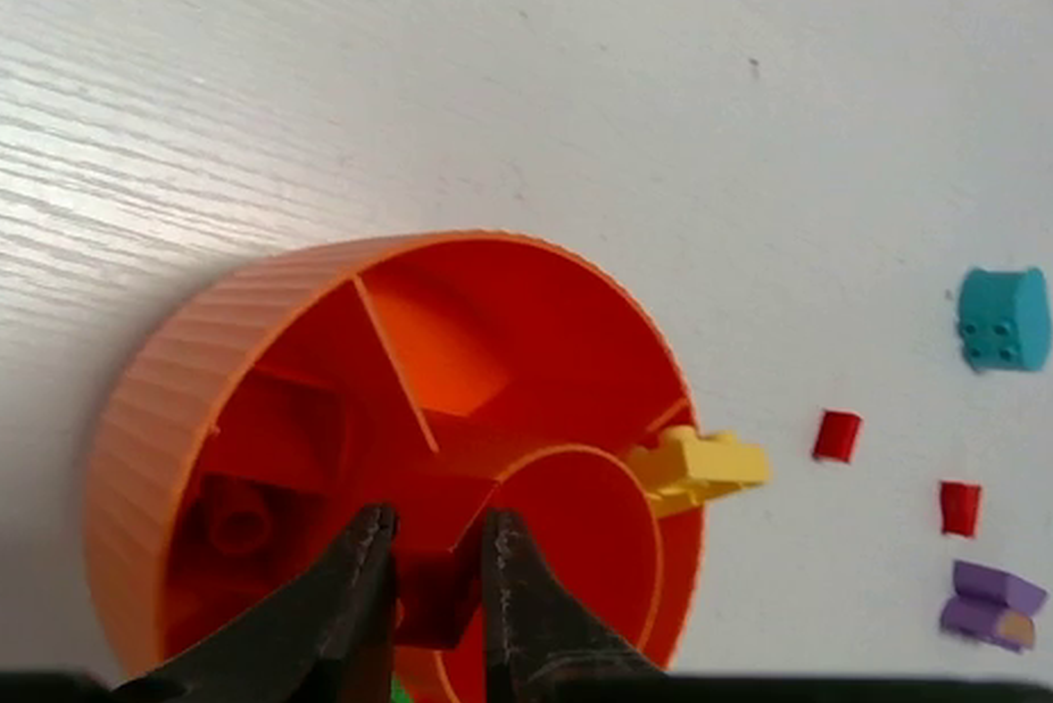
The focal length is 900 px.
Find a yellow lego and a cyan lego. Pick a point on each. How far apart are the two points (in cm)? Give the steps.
Yellow lego: at (690, 467), depth ≈ 20.9 cm
Cyan lego: at (1004, 315), depth ≈ 48.9 cm
Offset in the image plane ≈ 25.2 cm
Depth offset = 48.9 - 20.9 = 28.0 cm
Total distance = √(offset in the image plane² + depth offset²) = √(25.2² + 28.0²) = 37.7 cm
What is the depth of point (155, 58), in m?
0.24
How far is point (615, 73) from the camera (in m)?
0.33
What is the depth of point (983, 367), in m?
0.52
